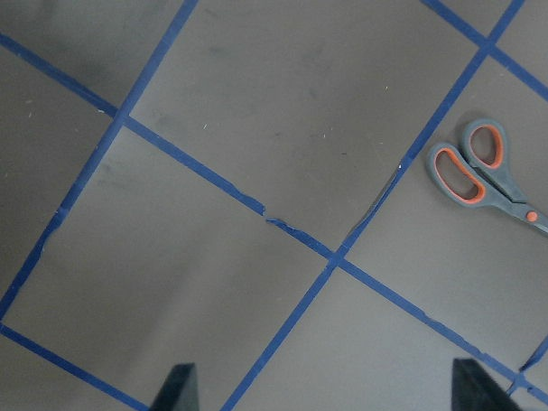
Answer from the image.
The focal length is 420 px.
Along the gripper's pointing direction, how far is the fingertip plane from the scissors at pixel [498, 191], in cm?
25.2
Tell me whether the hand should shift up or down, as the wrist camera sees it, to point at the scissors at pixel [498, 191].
up
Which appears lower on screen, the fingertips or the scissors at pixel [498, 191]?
the fingertips
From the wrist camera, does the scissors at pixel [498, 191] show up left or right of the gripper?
right
